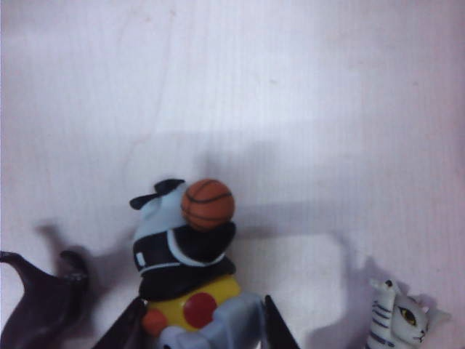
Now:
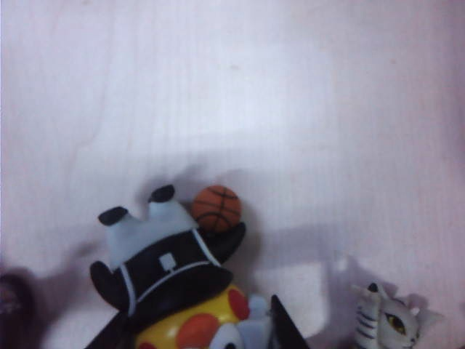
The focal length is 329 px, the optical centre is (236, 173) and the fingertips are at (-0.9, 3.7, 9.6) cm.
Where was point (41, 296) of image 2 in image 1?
[95, 272]
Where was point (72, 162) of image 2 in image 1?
[130, 153]
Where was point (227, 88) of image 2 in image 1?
[266, 94]
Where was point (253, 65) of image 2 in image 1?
[290, 77]
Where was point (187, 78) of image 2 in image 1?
[231, 83]
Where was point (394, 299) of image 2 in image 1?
[407, 297]
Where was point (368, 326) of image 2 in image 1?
[384, 316]
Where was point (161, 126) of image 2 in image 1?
[208, 123]
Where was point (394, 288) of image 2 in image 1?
[407, 287]
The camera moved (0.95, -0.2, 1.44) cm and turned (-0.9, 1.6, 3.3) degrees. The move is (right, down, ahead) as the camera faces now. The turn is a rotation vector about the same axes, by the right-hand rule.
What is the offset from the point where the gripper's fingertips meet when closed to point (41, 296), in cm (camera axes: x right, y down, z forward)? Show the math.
Same point in image 1: (95, 272)
Lens distortion: small
Corrected for the turn = (95, 272) rotated by (0.9, -1.6, -3.3) degrees = (91, 276)
Shift in x = 91 − 41 = 50 px
Pixels from centre = 91 − 236 = -145 px
Depth = (focal length × move right − pixels from centre × move ahead) / shift = (329 × 0.95 − (-145) × 1.44) / 50 = (312.55 − (-208.8)) / 50 = 521.35 / 50 = 10.4 cm
Right of the camera = (x − centre x) × depth / focal length = (41 − 236) × 10.4 / 329 = -6.2 cm
Down from the camera = (y − centre y) × depth / focal length = (296 − 173) × 10.4 / 329 = 3.9 cm
Offset = (right, down, depth) − fingertips = (-6.2, 3.9, 10.4) − (-0.9, 3.7, 9.6) = (-5.3, 0.2, 0.8) cm
Between the fingers? no
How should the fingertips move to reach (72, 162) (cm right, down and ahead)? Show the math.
Same point in image 1: (130, 153)
Lens distortion: small
Corrected for the turn = (130, 153) rotated by (0.9, -1.6, -3.3) degrees = (119, 154)
Shift in x = 119 − 72 = 47 px
Pixels from centre = 119 − 236 = -117 px
Depth = (focal length × move right − pixels from centre × move ahead) / shift = (329 × 0.95 − (-117) × 1.44) / 47 = (312.55 − (-168.48)) / 47 = 481.03 / 47 = 10.2 cm
Right of the camera = (x − centre x) × depth / focal length = (72 − 236) × 10.2 / 329 = -5.1 cm
Down from the camera = (y − centre y) × depth / focal length = (162 − 173) × 10.2 / 329 = -0.3 cm
Offset = (right, down, depth) − fingertips = (-5.1, -0.3, 10.2) − (-0.9, 3.7, 9.6) = (-4.2, -4.0, 0.6) cm
Between the fingers? no
